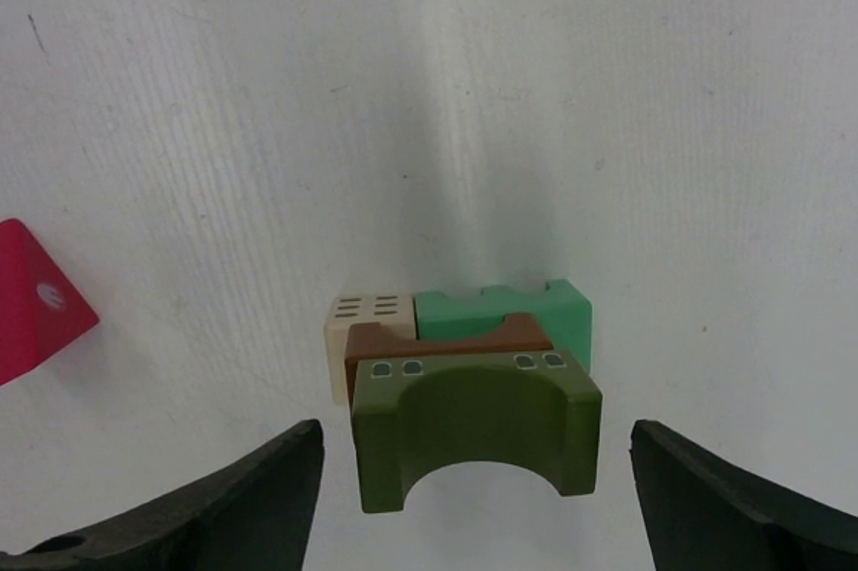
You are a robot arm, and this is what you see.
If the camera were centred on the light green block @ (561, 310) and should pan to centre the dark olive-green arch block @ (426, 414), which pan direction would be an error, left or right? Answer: right
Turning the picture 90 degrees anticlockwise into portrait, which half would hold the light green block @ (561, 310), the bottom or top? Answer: top
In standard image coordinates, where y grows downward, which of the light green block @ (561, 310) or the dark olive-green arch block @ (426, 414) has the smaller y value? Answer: the light green block
